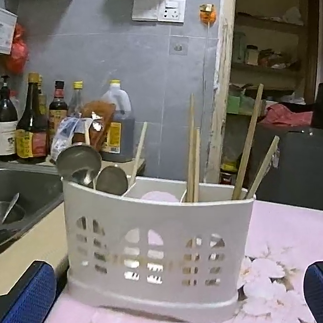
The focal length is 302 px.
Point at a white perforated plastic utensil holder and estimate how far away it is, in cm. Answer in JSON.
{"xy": [157, 257], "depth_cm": 26.2}
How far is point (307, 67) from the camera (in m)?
2.016
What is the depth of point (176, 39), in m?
0.899
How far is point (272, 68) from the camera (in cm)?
208.6
